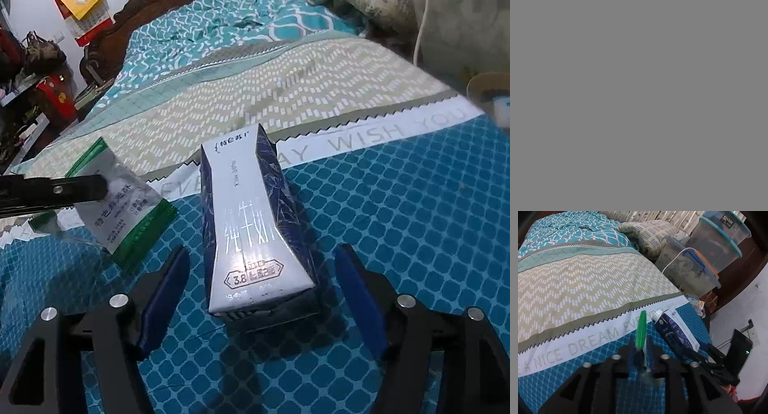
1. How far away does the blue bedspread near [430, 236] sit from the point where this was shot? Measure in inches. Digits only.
5.0
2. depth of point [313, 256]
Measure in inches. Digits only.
5.9
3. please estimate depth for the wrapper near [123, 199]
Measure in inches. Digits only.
7.3
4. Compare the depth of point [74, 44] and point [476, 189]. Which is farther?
point [74, 44]
